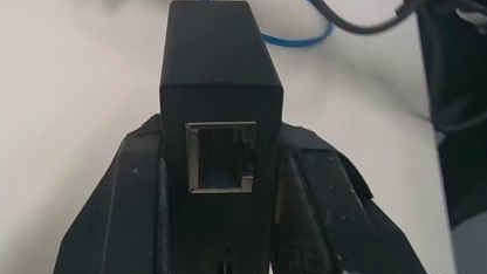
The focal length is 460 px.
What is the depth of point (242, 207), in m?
0.081
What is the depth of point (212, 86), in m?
0.074
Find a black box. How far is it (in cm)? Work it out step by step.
Pixel: (221, 91)
Opposite edges: (166, 163), (274, 163)
Size in pixels = 274 - 166 = 108 px
Real size: about 1.8 cm
Depth = focal length * real size / size in pixels = 460 * 1.8 / 108 = 7.7 cm
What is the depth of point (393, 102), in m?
0.360
